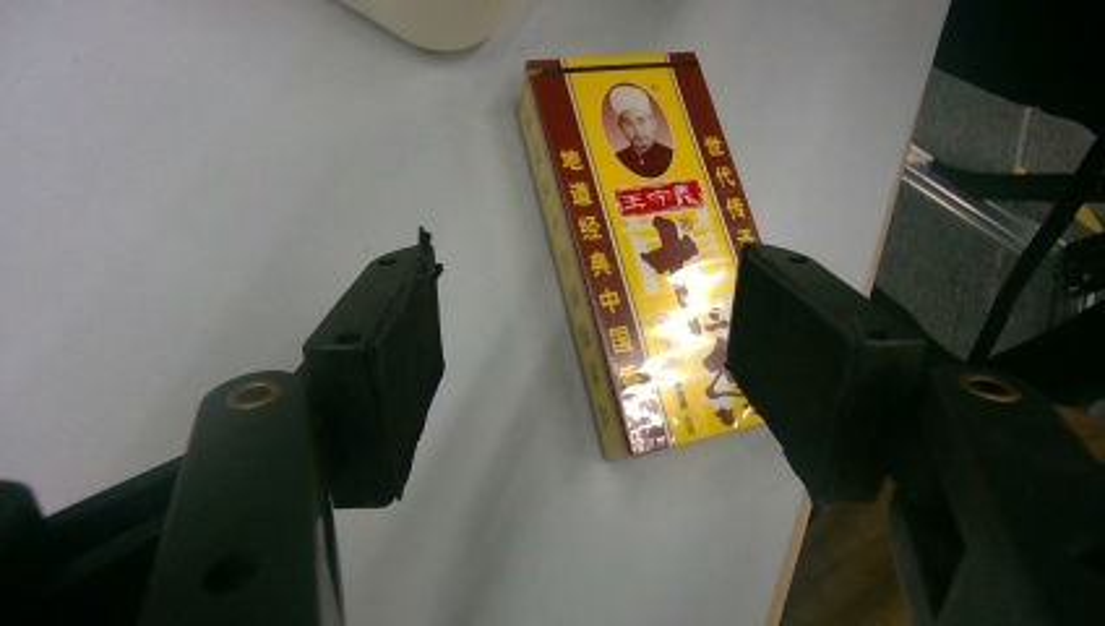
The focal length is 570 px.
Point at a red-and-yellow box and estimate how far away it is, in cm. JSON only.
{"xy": [647, 246], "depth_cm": 16.0}
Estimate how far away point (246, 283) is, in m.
0.16
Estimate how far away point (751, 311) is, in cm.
10.2
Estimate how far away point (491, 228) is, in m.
0.18
